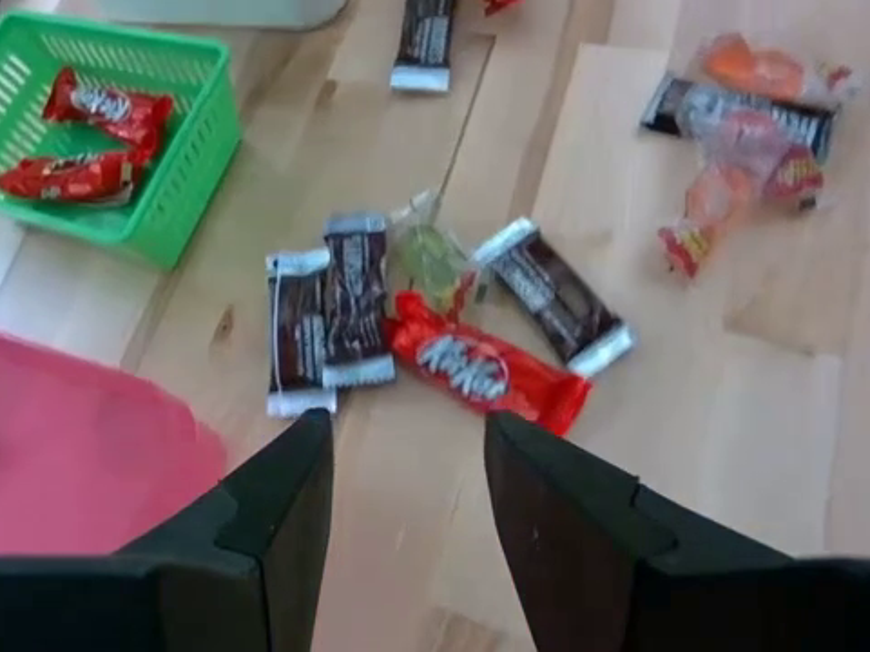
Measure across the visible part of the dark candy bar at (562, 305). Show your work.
Physical size ≈ 7.8 cm
Edge pixels: (498, 232), (611, 362)
Apparent size = √((611 - 498)² + (362 - 232)²) = 172 px
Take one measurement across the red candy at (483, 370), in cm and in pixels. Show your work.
Physical size ≈ 8.4 cm
Edge pixels: (391, 323), (575, 417)
Apparent size = √((575 - 391)² + (417 - 323)²) = 207 px
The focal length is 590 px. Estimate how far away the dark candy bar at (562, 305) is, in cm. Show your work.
Distance from the camera = focal length × physical size / apparent size = 590 × 7.8 / 172 = 26.8 cm
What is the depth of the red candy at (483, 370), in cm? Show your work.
Distance from the camera = focal length × physical size / apparent size = 590 × 8.4 / 207 = 23.9 cm
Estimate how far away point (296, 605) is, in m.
0.075
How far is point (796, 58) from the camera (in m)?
0.277
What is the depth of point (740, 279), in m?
0.247
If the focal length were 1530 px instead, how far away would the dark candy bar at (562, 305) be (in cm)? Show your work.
Distance from the camera = focal length × physical size / apparent size = 1530 × 7.8 / 172 = 69.4 cm
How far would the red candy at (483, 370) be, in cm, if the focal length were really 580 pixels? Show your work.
Distance from the camera = focal length × physical size / apparent size = 580 × 8.4 / 207 = 23.5 cm
